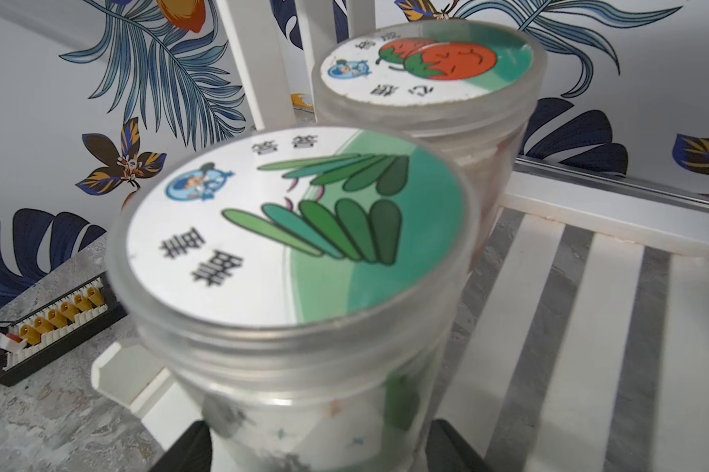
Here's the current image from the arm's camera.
need to line the fingers up with the red-fruit-lidded jar at pixel (x=423, y=65), which way, left or right?
A. right
B. left
-> A. right
Estimate the vertical offset, in the end effector's frame, from the end-effector axis to the red-fruit-lidded jar at pixel (x=423, y=65).
A. 9.5 centimetres up
B. 9.5 centimetres down
-> A. 9.5 centimetres up
If the gripper moves 3 centimetres in the direction it points, is it still short of the red-fruit-lidded jar at pixel (x=423, y=65), or not?
A. No
B. Yes
-> B. Yes
